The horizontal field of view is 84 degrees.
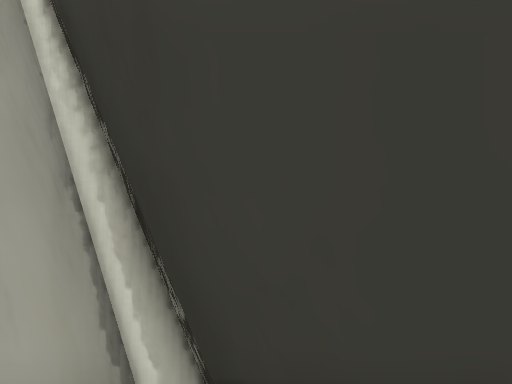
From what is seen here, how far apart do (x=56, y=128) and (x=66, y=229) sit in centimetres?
50.3

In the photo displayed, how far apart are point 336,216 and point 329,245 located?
0.012m

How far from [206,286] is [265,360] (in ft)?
0.322

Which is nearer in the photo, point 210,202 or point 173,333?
point 210,202

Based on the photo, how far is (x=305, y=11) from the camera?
2.86 inches

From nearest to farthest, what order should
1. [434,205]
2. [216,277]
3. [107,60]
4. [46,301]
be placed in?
[434,205]
[46,301]
[216,277]
[107,60]

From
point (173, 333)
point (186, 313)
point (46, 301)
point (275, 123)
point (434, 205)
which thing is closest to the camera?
point (434, 205)

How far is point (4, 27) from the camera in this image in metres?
0.381

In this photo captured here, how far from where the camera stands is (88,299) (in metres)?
0.303

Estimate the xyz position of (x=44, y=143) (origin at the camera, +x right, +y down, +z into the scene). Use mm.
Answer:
(-282, -65, 381)

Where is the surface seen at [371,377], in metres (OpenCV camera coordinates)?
(0.038, 0.061, 0.094)

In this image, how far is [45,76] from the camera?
89.5 centimetres

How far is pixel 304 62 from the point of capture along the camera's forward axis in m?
0.078

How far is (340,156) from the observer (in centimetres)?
7.7

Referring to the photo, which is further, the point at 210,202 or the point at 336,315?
the point at 210,202

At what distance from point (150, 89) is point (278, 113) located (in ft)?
0.553

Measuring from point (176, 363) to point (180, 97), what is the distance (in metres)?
0.505

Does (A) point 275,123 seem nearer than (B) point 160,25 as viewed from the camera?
Yes

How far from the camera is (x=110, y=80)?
1.292 ft

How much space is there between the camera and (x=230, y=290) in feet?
0.659

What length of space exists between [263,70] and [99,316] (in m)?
0.361

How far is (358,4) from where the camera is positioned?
0.198ft

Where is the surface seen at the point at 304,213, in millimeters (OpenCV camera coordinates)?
(17, 7, 99)
